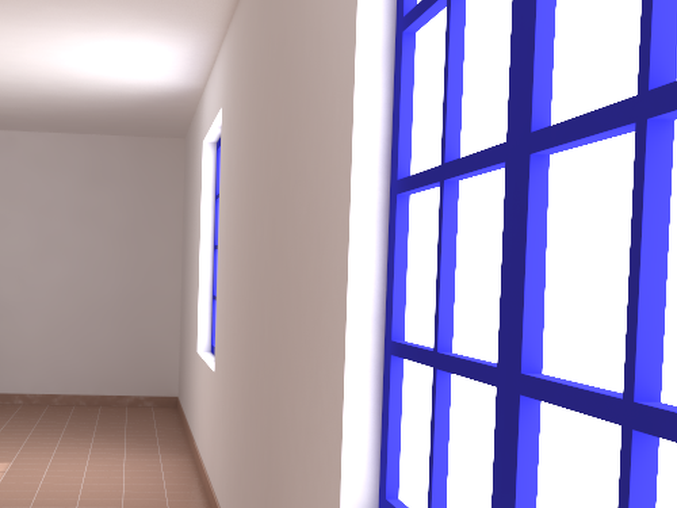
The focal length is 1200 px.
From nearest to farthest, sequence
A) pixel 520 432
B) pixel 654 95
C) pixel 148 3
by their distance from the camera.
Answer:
pixel 654 95, pixel 520 432, pixel 148 3

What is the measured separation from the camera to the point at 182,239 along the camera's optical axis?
1115 centimetres

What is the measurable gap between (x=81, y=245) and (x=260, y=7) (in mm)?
6758

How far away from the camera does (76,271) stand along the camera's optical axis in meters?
11.0

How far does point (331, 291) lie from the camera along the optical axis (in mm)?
2790

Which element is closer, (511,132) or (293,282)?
(511,132)

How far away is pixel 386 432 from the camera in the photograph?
2548 millimetres

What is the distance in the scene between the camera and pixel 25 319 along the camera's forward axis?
35.7 feet

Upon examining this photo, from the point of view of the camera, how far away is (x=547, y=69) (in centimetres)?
171

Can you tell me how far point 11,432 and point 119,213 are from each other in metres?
2.79

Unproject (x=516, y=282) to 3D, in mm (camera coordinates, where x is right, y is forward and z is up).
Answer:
(254, 1734, -42)

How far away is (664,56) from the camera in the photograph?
1333 mm

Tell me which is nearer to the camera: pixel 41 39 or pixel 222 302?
pixel 222 302

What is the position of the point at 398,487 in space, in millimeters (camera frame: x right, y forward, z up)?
(128, 2533, -495)

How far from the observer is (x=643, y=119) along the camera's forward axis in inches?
52.6

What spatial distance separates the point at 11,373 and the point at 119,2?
599cm

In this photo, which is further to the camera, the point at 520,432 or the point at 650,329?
the point at 520,432

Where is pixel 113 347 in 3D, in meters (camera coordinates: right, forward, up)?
(-2.09, 11.03, -0.87)

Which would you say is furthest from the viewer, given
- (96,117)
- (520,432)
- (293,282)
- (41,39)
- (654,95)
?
(96,117)

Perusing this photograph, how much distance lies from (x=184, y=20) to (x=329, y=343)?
364 centimetres

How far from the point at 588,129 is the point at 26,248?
32.6 feet

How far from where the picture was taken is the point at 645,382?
52.1 inches

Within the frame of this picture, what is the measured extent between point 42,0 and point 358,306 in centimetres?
366
